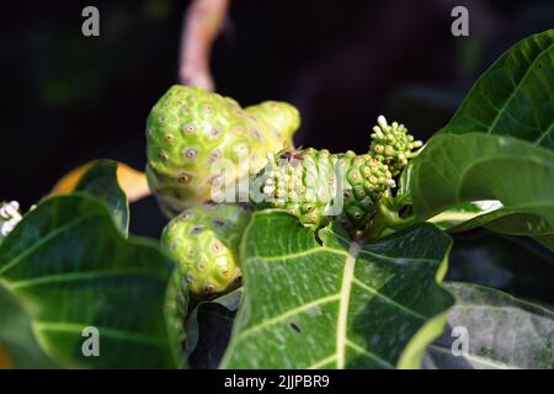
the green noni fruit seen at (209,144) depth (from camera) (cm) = 64.6
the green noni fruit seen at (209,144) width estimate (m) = 0.056
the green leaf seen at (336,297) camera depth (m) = 0.564
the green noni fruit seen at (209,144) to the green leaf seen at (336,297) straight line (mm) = 124
